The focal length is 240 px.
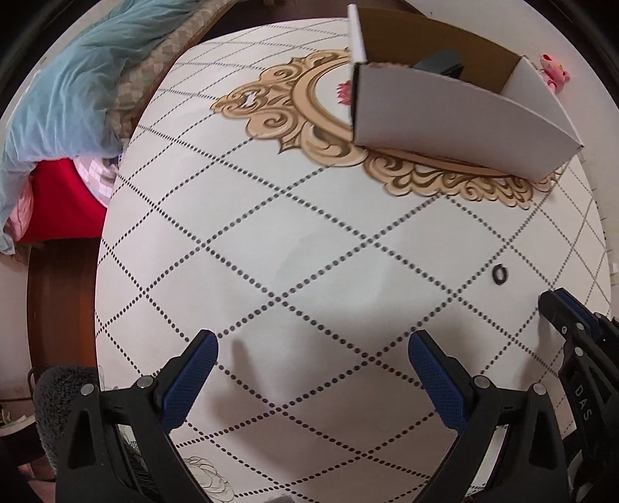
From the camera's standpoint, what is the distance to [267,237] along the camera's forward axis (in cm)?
14.5

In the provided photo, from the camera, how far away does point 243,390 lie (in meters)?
0.128

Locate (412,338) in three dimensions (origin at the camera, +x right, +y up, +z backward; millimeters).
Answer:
(53, -39, -112)

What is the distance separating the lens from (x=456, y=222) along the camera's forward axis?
0.136m

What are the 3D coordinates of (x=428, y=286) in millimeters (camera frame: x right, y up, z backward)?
(70, -14, -131)

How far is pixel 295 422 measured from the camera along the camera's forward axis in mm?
122

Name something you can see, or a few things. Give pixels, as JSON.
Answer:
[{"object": "ring", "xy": [499, 274]}, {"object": "blue quilt", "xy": [65, 97]}]

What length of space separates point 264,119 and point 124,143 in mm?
289

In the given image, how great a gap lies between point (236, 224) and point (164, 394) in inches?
4.44

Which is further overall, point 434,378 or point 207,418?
point 207,418

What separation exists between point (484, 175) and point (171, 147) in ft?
0.879

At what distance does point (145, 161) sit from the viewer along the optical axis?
6.79 inches

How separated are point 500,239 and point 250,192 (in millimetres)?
181

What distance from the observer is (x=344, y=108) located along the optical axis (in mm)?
162

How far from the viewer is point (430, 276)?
13.2cm

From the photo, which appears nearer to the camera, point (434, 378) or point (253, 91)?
point (434, 378)

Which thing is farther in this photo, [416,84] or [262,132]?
[262,132]

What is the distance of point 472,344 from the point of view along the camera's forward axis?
0.395 feet
